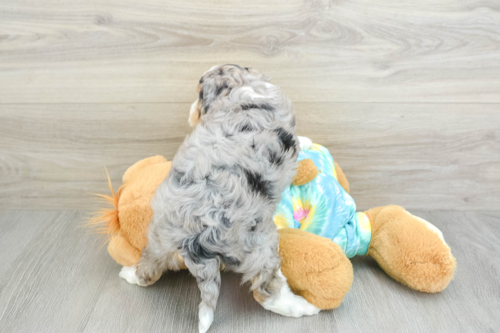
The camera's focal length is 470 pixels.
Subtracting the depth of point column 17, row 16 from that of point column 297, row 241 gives -0.113 meters.
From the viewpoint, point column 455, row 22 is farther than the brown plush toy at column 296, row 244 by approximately 0.107 meters.
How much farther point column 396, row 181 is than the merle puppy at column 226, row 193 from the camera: 0.267 meters.
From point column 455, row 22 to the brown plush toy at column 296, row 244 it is 0.392 meters.
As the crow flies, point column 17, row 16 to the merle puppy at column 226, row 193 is 0.433 meters.
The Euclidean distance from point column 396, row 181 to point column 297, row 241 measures 0.275 meters.
